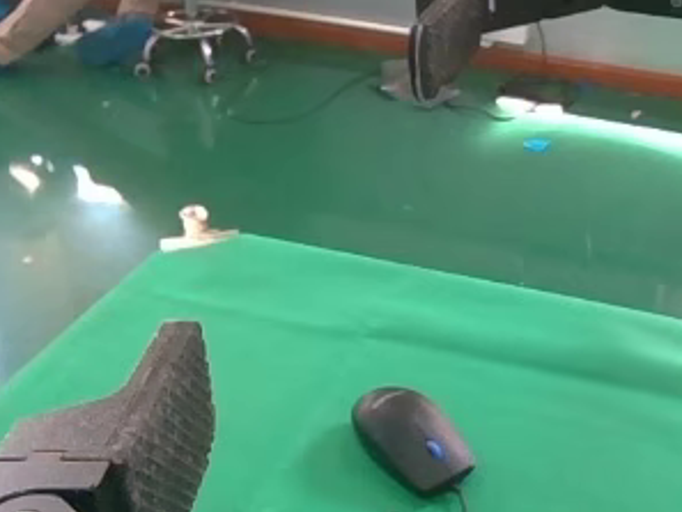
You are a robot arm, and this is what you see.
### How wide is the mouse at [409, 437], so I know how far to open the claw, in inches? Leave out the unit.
2.3

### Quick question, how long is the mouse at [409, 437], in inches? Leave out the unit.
3.7

